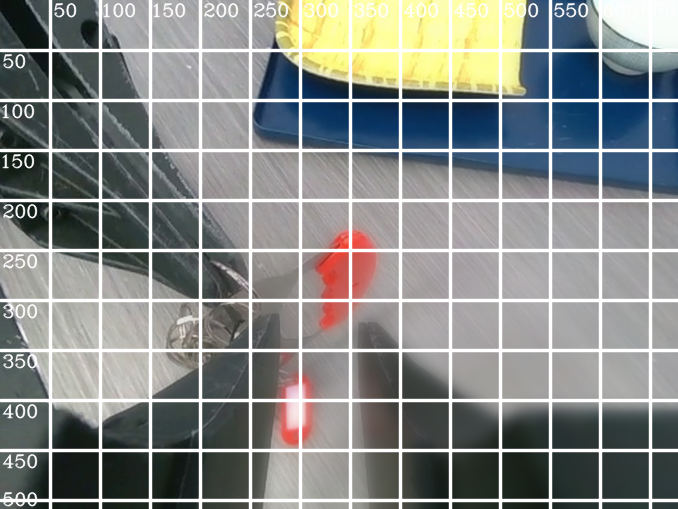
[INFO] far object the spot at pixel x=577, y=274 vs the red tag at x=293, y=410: the spot at pixel x=577, y=274
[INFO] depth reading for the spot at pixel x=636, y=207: 40 centimetres
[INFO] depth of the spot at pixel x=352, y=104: 44 centimetres
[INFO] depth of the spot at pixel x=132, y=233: 15 centimetres
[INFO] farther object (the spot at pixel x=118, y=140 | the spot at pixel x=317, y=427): the spot at pixel x=317, y=427
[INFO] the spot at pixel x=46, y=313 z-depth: 37 centimetres
